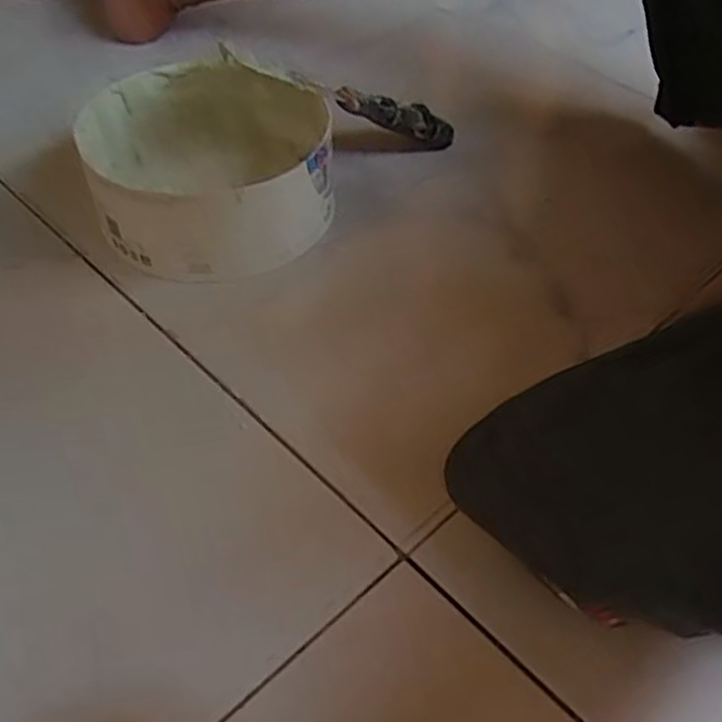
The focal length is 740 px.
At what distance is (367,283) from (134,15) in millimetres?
512

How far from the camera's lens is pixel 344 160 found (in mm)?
609

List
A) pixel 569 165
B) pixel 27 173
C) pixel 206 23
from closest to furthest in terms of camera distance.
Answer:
1. pixel 27 173
2. pixel 569 165
3. pixel 206 23

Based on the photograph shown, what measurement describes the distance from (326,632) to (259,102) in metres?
0.422

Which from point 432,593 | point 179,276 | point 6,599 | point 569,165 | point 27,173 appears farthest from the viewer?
point 569,165

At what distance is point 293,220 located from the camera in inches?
20.17

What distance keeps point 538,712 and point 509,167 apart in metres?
0.447

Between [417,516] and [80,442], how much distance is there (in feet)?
0.730

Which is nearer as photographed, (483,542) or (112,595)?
(483,542)

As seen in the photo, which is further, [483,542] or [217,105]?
[217,105]

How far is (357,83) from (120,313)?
444 millimetres

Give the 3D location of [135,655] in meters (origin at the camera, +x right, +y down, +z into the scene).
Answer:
(-0.136, 0.178, 0.448)

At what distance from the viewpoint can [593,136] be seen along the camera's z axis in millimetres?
678

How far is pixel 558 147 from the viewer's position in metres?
0.664

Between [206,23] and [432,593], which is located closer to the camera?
[432,593]

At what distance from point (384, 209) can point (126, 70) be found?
1.255ft

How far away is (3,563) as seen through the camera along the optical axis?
443 mm

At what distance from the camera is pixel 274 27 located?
0.792 metres

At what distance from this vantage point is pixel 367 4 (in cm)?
79.5

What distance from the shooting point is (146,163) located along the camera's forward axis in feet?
1.908

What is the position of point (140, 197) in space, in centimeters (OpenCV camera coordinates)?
(-13.9, -10.3, 46.6)

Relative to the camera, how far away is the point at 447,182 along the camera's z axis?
0.602 m

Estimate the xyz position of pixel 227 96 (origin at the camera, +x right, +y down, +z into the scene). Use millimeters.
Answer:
(-106, -210, 587)
